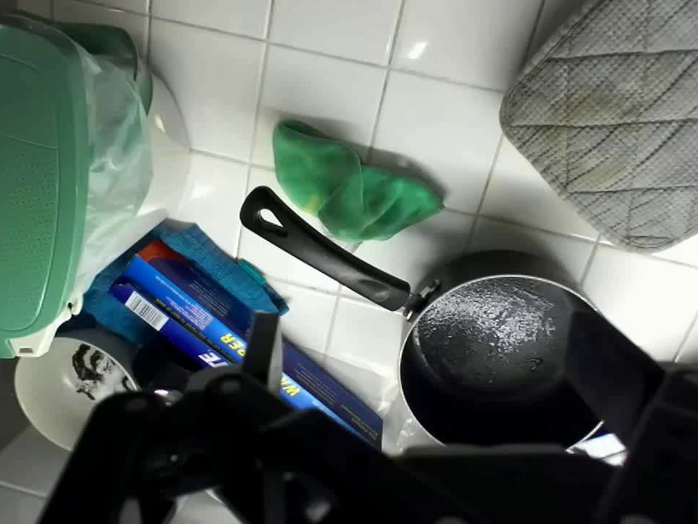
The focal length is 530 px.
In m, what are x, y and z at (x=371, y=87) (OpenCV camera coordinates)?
(0.019, -0.156, 0.481)

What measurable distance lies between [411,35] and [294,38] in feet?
0.34

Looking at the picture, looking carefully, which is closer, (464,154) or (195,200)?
(464,154)

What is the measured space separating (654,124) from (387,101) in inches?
8.28

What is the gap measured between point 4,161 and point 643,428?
1.084 feet

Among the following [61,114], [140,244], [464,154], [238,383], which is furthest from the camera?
[140,244]

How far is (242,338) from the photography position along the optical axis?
0.52 m

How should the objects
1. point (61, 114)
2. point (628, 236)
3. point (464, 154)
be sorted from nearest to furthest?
point (61, 114) < point (628, 236) < point (464, 154)

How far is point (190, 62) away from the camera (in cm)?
49.3

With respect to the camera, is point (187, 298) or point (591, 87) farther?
point (187, 298)

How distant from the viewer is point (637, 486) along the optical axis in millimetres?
79

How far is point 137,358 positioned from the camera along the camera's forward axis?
0.54 m

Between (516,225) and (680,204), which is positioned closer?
(680,204)

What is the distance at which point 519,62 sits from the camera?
458 mm

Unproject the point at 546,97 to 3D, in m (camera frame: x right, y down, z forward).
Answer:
(0.150, -0.126, 0.416)

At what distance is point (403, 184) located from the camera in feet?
1.58

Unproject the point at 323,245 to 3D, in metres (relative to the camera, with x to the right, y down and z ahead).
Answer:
(-0.020, -0.013, 0.415)

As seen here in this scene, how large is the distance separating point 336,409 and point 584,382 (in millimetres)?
413

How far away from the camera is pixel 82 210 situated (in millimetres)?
305

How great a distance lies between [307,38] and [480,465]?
0.45m

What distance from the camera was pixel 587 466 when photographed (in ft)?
0.31

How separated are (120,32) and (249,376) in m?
0.37

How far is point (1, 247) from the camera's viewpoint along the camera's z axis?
308mm
